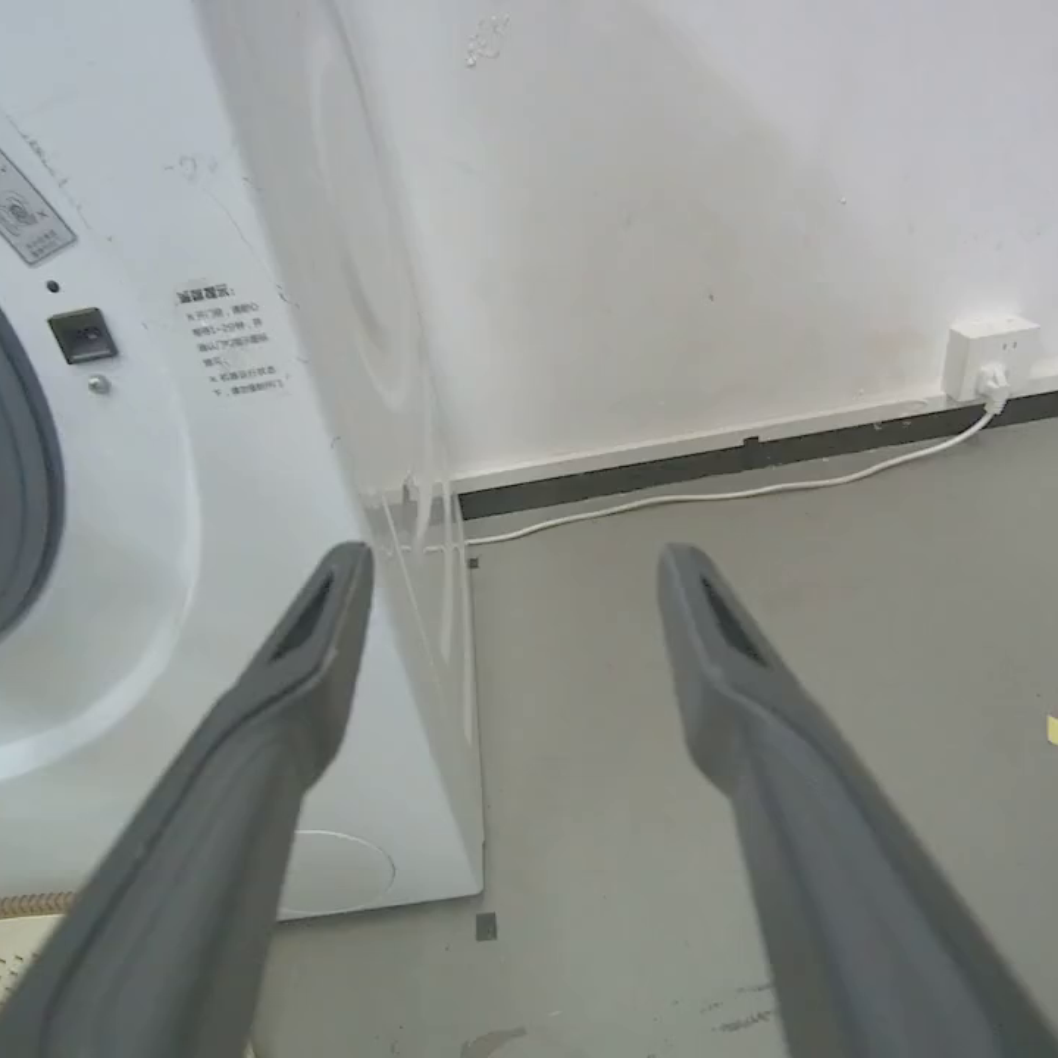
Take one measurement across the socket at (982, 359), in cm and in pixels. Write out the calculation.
Actual span ≈ 11.3 cm
Opposite edges: (945, 365), (1042, 351)
Span in pixels = √((1042 - 945)² + (365 - 351)²) = 98 px
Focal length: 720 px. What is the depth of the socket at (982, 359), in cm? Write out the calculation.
Distance = focal length × actual span / span in pixels = 720 × 11.3 / 98 = 83.0 cm
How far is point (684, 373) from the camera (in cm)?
89.2
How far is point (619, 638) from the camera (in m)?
0.771
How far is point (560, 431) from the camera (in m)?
0.933
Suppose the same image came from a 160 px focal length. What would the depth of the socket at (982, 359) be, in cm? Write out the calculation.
Distance = focal length × actual span / span in pixels = 160 × 11.3 / 98 = 18.4 cm
